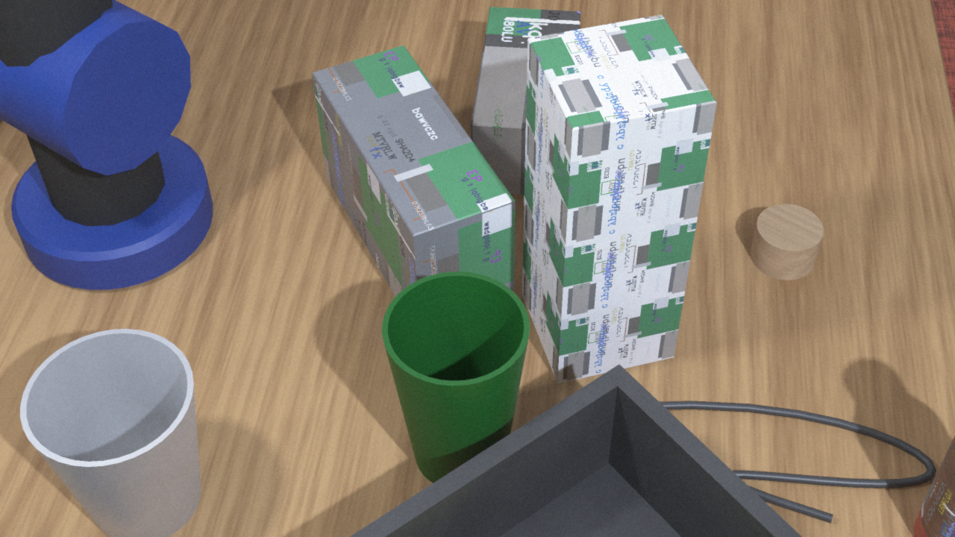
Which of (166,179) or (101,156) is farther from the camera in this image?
(166,179)

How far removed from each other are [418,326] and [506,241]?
9.8 centimetres

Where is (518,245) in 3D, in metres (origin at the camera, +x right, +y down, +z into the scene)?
(0.027, -0.015, 0.826)

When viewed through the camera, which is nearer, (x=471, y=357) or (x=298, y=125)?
(x=471, y=357)

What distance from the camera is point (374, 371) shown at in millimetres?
758

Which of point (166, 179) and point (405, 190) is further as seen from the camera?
point (166, 179)

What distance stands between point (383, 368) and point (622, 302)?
0.153 meters

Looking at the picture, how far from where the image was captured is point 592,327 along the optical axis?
0.717 meters

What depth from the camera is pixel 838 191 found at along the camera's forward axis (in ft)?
2.811

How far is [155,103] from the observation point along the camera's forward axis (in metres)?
0.743

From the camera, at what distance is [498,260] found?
2.467ft

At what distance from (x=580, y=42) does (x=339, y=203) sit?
266mm

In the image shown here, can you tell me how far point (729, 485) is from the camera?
0.613m

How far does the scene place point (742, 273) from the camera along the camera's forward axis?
0.807 m

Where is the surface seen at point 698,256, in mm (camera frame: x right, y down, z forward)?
(144, -8, 817)

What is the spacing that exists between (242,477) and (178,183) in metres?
0.216

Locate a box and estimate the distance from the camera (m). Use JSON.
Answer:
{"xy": [411, 173], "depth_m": 0.737}

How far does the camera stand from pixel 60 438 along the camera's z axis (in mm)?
660
